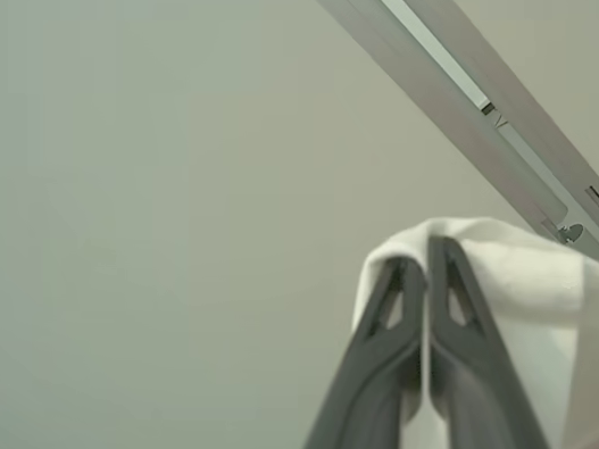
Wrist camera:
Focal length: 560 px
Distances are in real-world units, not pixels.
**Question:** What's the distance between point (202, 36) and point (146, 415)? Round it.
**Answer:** 53 centimeters

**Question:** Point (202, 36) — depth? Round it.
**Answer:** 54 centimeters

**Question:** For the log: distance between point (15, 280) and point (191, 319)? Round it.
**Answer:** 22 centimeters

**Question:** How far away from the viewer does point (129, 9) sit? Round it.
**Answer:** 55 centimeters

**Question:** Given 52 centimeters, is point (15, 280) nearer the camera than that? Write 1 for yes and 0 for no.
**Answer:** 0

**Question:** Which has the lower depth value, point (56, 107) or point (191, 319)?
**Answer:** Point (56, 107)

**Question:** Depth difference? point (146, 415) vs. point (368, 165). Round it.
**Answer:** 27 centimeters

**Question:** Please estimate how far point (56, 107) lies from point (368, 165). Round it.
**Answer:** 33 centimeters

